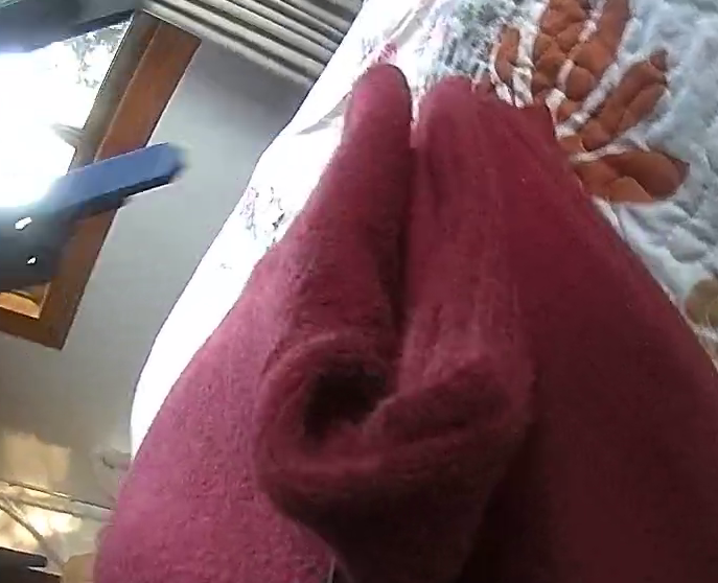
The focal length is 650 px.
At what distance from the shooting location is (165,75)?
180.6cm

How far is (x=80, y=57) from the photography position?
1794 mm

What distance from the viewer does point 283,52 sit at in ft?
5.42

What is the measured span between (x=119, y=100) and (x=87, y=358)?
3.299ft

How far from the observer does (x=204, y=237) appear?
209.7 centimetres

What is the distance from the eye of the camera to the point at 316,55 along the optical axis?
1.67 m

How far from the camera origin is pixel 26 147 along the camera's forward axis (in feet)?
6.34

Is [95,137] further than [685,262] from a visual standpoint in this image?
Yes

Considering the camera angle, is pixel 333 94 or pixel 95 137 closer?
pixel 333 94

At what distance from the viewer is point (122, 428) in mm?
2526

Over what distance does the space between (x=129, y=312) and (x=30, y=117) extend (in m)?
0.79

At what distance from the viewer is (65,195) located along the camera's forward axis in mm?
190

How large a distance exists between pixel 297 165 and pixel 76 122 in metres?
1.17

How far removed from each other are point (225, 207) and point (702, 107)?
1922 mm

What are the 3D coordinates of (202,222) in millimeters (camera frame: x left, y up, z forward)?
(507, 234, 2063)

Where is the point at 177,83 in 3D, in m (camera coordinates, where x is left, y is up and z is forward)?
(0.541, 0.637, 1.826)

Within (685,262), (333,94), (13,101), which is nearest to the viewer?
(685,262)

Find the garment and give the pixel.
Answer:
(439,440)
